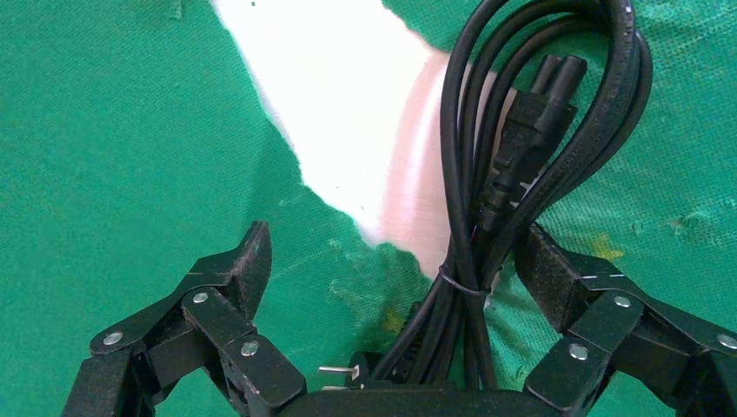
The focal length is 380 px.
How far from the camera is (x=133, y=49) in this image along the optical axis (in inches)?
6.64

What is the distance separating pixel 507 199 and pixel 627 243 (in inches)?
1.99

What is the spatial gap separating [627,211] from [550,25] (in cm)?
6.7

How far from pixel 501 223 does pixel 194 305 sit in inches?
3.77

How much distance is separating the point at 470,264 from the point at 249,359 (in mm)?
76

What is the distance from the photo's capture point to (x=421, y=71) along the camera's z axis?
0.14 m

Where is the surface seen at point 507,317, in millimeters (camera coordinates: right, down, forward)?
(53, 40, 146)

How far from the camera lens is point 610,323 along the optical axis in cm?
9.2

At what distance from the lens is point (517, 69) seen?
4.76 inches

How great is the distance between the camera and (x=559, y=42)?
12.1cm

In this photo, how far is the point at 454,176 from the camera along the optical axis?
4.86 inches

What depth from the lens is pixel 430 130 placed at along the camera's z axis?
14.1 centimetres

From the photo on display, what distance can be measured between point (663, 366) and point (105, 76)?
0.24 metres

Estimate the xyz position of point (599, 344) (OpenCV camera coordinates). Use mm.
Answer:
(53, 30, 86)

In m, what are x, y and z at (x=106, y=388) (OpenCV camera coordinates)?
(-0.055, 0.037, 0.078)

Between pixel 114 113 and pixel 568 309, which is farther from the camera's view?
pixel 114 113

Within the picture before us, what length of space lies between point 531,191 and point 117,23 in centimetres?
18.7

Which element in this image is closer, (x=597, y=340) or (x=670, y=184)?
(x=597, y=340)

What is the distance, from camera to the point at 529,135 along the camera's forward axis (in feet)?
0.37

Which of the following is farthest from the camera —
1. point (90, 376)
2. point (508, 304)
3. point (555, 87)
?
point (508, 304)

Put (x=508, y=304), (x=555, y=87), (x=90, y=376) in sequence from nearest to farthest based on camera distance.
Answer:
1. (x=90, y=376)
2. (x=555, y=87)
3. (x=508, y=304)

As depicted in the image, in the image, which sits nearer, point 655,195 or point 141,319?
point 141,319

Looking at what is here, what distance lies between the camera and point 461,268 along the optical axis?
12.7 centimetres
